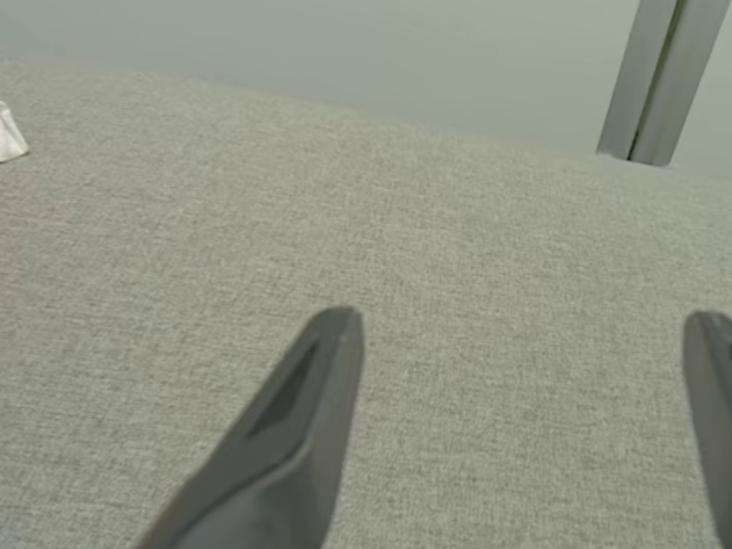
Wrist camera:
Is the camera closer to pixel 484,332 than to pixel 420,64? yep
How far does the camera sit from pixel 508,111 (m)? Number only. 0.747
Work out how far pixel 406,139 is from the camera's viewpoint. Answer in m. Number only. 0.424
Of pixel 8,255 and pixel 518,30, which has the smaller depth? pixel 8,255
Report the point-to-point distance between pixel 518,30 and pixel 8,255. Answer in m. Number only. 0.523
